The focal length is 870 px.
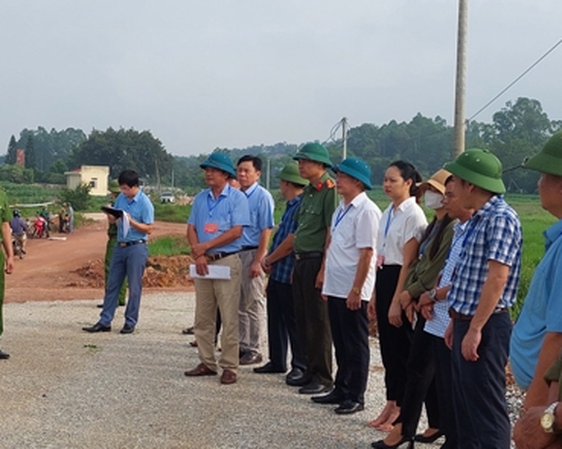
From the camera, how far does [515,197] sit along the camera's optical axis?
49804 millimetres

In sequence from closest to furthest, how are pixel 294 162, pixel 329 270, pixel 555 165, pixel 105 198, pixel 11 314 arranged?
pixel 555 165, pixel 329 270, pixel 294 162, pixel 11 314, pixel 105 198

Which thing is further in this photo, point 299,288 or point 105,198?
point 105,198

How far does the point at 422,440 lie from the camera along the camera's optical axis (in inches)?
235

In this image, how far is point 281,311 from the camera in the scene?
8.29 metres

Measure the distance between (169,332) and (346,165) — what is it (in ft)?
14.8

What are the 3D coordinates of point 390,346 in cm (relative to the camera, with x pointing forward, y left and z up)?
(614, -76, -85)

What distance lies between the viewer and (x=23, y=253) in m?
24.7

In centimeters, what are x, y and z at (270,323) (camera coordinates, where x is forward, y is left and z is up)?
(846, 11, -96)

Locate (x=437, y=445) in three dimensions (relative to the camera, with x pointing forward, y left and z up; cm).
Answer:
(598, -106, -150)

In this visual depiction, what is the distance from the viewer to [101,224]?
41.8 m

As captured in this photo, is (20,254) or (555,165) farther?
(20,254)

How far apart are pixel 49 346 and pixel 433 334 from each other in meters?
5.15

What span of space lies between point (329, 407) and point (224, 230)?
1776mm

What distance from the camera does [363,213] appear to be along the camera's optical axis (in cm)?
654

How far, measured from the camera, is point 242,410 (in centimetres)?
671

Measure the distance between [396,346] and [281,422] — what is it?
1031mm

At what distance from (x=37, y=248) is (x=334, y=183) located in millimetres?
22089

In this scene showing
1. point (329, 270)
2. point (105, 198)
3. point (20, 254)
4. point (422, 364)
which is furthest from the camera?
point (105, 198)

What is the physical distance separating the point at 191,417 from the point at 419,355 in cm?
187

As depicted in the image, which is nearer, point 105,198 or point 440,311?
point 440,311

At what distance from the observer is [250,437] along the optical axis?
591cm

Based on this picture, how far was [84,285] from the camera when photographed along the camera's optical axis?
1768cm
